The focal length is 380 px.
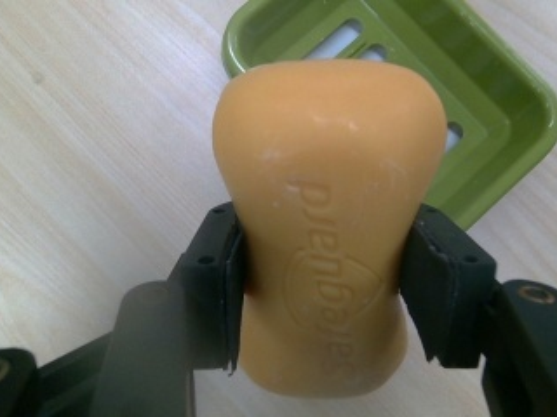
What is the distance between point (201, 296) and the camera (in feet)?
0.238

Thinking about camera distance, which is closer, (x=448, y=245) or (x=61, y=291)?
(x=448, y=245)

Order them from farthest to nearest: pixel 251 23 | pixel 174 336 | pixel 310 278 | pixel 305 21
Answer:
1. pixel 305 21
2. pixel 251 23
3. pixel 310 278
4. pixel 174 336

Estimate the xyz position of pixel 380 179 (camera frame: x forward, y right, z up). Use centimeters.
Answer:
(7.2, 2.0, 0.5)

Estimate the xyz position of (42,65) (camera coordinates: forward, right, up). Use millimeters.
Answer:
(195, -120, 73)

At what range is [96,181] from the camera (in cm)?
18.7

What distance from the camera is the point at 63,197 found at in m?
0.187

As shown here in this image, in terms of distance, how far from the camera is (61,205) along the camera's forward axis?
18.7 centimetres

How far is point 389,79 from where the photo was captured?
75 millimetres

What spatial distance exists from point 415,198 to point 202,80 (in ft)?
0.471

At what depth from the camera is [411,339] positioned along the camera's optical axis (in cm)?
17.6

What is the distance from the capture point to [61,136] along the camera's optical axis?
190mm

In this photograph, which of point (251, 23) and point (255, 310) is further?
point (251, 23)

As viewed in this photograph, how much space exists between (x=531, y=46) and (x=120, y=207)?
222mm

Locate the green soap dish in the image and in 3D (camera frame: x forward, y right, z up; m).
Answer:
[502,89], at (0.162, 0.098, 0.052)

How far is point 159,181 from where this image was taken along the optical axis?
18.6 cm

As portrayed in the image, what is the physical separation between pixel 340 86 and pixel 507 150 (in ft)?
0.410

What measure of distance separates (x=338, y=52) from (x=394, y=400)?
0.551 ft
